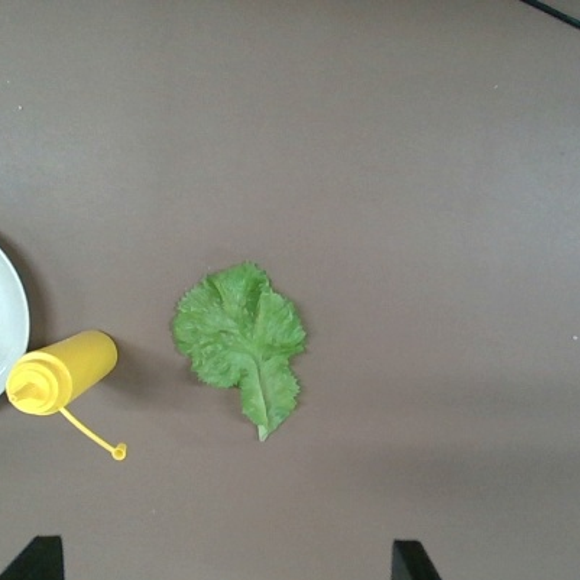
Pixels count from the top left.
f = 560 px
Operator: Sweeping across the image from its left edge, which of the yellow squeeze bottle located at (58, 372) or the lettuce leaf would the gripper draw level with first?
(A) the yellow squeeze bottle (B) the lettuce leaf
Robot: (A)
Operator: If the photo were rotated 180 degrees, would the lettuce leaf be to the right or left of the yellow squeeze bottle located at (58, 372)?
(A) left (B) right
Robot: (A)
